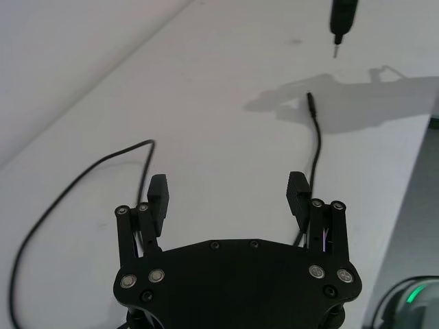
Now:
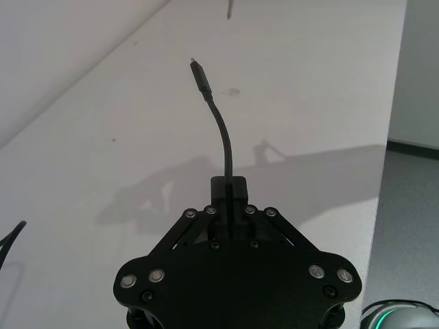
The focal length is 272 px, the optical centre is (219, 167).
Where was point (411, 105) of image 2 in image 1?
out of view
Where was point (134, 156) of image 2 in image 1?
[206, 93]
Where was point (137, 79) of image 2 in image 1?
[205, 34]
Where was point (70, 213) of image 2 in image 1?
[155, 133]
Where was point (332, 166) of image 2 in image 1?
[384, 101]
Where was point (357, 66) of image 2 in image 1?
[419, 17]
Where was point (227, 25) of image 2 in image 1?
out of view
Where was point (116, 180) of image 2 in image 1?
[191, 110]
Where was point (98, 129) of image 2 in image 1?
[174, 73]
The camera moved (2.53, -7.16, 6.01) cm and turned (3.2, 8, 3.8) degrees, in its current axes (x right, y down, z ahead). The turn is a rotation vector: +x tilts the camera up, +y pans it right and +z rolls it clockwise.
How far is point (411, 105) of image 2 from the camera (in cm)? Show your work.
Same point in image 1: out of view, so can't triangulate
Depth by eye: about 102.3 cm
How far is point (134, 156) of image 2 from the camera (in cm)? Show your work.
Same point in image 1: (206, 93)
Lens distortion: small
Corrected for the turn = (206, 93) rotated by (-3.2, -8, -3.8) degrees = (163, 110)
Parallax in y = 110 - 156 = -46 px
Pixels from centre = 110 - 167 = -57 px
Depth = (focal length * move down - pixels from centre * move ahead) / parallax = (272 * (-7.16) - (-57) * 6.01) / (-46) = (-1947.52 - (-342.57)) / (-46) = -1604.95 / (-46) = 34.9 cm
